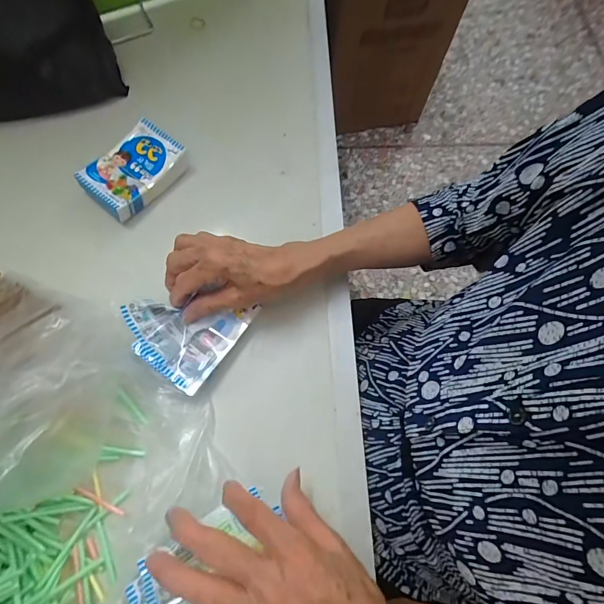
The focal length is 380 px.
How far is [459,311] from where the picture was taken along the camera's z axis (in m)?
0.316

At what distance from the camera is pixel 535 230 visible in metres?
0.272

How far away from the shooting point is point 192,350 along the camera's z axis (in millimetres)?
358

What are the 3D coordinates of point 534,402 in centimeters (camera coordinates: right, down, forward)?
(14.1, 6.1, 23.0)

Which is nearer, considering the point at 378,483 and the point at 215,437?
the point at 215,437

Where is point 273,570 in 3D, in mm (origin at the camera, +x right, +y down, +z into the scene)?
(-18, 168, 237)

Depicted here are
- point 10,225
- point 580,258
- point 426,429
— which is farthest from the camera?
point 10,225

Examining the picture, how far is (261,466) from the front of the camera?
0.353 m

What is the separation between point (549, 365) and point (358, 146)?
3.902 feet

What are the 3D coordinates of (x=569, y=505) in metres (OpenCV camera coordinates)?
(0.148, 0.113, 0.210)

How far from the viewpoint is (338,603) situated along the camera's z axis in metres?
0.228

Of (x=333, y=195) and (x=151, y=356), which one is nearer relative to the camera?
(x=151, y=356)

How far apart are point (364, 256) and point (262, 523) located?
24.4 centimetres

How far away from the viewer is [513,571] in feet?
0.784

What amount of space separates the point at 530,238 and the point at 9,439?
1.286 ft

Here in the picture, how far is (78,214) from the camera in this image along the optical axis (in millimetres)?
525

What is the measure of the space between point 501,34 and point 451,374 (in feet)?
5.823

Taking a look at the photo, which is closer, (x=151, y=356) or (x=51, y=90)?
(x=151, y=356)

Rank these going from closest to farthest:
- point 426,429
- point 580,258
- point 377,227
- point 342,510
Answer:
1. point 580,258
2. point 426,429
3. point 342,510
4. point 377,227

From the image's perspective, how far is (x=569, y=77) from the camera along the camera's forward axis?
1399 mm

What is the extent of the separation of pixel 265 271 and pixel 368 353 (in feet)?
0.657

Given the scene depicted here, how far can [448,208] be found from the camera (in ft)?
1.239

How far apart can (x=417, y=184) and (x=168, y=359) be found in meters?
1.107
